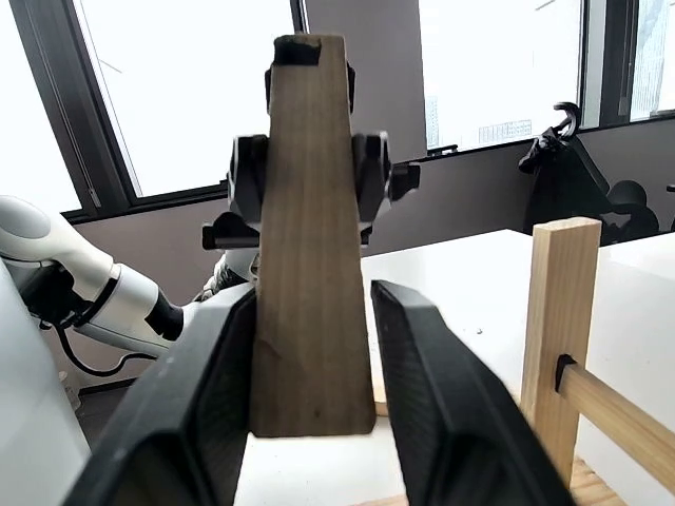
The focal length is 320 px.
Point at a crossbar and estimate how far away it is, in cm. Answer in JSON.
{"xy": [621, 421], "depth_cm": 18.1}
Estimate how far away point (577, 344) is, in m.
0.218
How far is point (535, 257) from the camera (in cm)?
22.2
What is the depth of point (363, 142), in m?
0.121
